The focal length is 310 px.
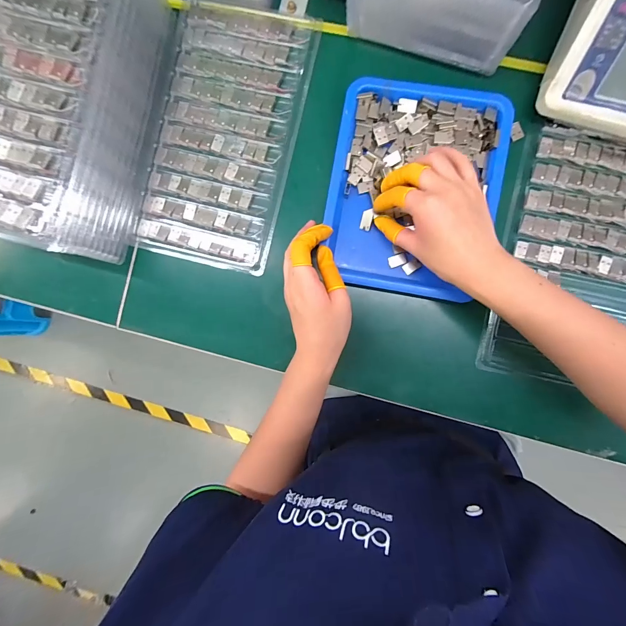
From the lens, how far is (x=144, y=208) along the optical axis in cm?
36.4

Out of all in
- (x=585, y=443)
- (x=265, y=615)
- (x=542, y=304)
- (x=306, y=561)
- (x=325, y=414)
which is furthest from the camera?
(x=325, y=414)

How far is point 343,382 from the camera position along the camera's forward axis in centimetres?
35.4

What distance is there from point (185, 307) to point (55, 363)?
3.951ft

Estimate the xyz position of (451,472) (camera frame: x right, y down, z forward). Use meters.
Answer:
(0.118, 0.134, 0.263)

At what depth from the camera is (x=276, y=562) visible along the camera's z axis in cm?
19.2

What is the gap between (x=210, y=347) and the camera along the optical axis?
38.6 centimetres

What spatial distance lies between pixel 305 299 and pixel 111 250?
0.243 m

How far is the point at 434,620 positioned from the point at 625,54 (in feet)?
1.462

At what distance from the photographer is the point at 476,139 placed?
31.4 centimetres

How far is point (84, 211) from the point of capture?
32.0cm

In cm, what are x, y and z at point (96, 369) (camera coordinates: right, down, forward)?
(-82.4, 21.3, 122.5)

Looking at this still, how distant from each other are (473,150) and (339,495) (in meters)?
0.349

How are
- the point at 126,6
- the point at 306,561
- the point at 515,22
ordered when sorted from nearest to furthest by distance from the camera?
the point at 306,561
the point at 515,22
the point at 126,6

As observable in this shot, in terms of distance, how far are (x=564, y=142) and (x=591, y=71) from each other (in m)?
0.062

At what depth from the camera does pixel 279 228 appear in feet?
1.165

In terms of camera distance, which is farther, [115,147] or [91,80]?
[115,147]

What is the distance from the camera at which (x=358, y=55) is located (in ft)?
1.143

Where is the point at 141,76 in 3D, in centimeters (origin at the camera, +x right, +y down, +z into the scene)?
(-18.6, -25.9, 33.5)

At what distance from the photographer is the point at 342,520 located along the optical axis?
0.207 m

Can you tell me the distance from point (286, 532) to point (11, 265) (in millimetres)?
420

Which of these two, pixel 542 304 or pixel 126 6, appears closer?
pixel 542 304

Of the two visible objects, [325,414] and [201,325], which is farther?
[325,414]
